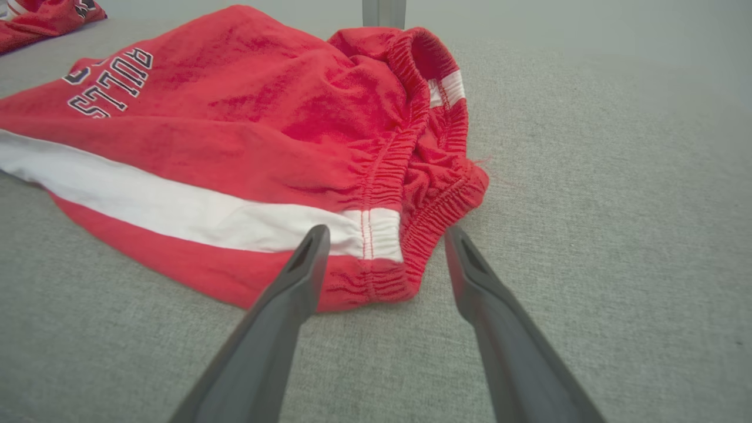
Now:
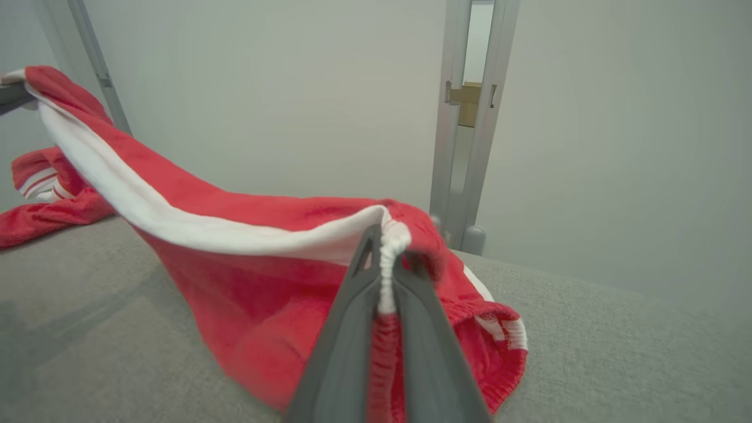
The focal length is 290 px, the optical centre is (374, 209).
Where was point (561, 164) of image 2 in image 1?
out of view
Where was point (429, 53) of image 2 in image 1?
out of view
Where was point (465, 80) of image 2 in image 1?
out of view
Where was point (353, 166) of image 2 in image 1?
out of view
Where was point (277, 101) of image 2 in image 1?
out of view
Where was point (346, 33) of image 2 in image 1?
out of view
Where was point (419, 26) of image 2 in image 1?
out of view
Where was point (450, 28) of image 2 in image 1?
out of view
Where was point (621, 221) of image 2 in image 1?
[523, 17]
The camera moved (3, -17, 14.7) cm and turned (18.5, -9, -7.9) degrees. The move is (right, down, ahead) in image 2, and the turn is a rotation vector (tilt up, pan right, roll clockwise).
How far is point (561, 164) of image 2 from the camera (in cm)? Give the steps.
Match in image 1: out of view, so can't triangulate
Estimated depth ≈ 47.0 cm
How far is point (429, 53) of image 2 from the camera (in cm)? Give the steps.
Match in image 1: out of view, so can't triangulate
Estimated depth ≈ 47.4 cm
